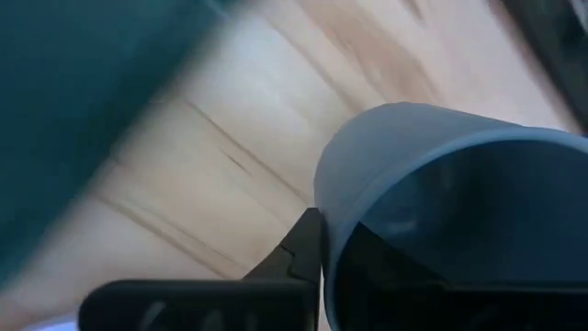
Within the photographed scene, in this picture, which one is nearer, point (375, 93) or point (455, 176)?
point (455, 176)

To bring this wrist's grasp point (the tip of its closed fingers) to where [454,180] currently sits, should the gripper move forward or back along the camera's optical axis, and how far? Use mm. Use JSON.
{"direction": "forward", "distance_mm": 37}

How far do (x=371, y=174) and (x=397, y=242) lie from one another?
3.16 inches

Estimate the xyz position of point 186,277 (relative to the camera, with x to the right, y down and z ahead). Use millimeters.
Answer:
(-67, 68, 184)

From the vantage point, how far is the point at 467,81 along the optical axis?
7.93 inches

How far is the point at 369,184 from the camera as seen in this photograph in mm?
76

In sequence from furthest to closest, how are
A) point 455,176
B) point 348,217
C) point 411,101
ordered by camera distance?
point 411,101 → point 455,176 → point 348,217

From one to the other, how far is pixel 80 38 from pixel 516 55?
266 millimetres

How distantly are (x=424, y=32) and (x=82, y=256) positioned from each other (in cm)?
24.3

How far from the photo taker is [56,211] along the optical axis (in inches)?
6.19

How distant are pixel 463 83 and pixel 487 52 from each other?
0.03 meters

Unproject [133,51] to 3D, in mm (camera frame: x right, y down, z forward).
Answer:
(-81, -58, 149)

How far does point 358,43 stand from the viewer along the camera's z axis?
0.18 m

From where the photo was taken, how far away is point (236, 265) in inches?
7.57

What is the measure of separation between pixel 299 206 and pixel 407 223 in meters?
0.07

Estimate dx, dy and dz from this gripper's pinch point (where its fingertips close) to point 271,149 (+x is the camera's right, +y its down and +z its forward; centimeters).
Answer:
(-2.5, -2.9, 7.1)

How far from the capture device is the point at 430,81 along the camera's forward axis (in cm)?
19.5

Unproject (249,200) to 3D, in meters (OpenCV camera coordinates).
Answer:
(-0.028, 0.021, 0.185)

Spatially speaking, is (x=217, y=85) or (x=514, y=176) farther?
(x=217, y=85)

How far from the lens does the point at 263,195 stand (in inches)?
7.32

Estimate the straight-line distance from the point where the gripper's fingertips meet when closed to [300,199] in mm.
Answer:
84

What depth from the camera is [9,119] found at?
0.468 feet

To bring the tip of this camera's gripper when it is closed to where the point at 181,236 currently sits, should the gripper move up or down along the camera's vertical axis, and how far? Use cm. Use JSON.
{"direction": "down", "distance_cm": 2.3}

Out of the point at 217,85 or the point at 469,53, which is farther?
the point at 469,53

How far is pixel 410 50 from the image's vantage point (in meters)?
0.19

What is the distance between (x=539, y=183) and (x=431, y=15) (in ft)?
0.41

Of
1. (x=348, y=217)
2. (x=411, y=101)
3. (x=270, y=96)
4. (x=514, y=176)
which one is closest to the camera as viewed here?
(x=348, y=217)
